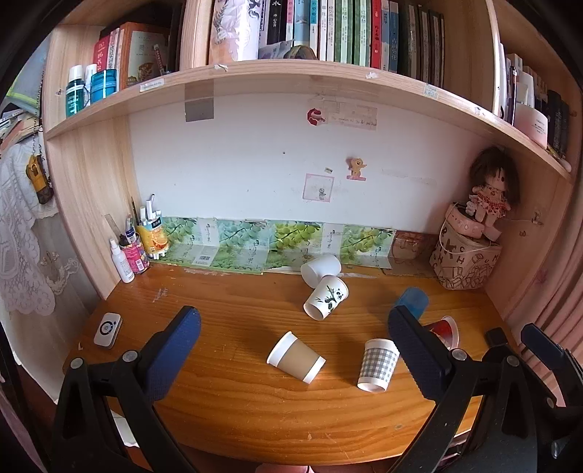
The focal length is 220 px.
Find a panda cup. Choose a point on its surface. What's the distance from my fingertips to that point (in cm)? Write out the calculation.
Where the fingertips would meet: at (291, 301), depth ≈ 13.1 cm
Panda cup: at (326, 297), depth ≈ 44.2 cm
Ahead = object depth - fingertip depth = 44.2 - 13.1 = 31.1 cm
Right of the fingertips ≈ 6.9 cm
Down from the fingertips ≈ 7.5 cm
Straight-line distance = √(ahead² + right² + down²) = √(31.1² + 6.9² + 7.5²) = 32.7 cm
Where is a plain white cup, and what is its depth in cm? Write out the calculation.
Pixel: (320, 270)
Opposite edges: (303, 279), (338, 259)
Span in the image = √((338 - 303)² + (279 - 259)²) = 40 px
True span ≈ 10.2 cm
Depth = focal length · true span / span in the image = 220 · 10.2 / 40 = 56.1 cm
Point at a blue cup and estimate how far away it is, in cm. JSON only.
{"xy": [411, 299], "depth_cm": 43.9}
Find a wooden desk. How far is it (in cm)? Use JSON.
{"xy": [226, 397], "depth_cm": 30.4}
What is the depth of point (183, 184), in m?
0.560
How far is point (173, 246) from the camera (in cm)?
65.3
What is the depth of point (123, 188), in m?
0.494
